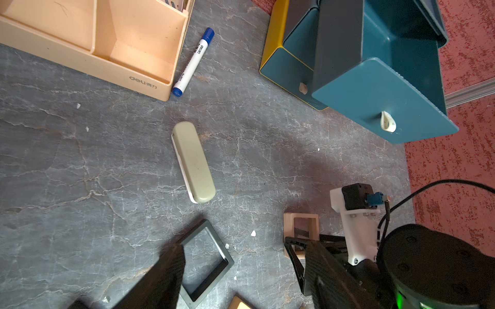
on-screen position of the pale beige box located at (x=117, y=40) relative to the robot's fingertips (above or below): above
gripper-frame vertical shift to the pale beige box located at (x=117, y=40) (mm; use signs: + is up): +111
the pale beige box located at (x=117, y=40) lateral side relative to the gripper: left
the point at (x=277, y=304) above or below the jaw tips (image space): below
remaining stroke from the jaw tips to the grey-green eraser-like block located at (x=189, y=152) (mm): 140
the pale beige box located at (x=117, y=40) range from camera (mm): 243
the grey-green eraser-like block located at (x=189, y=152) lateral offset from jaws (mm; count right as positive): -73
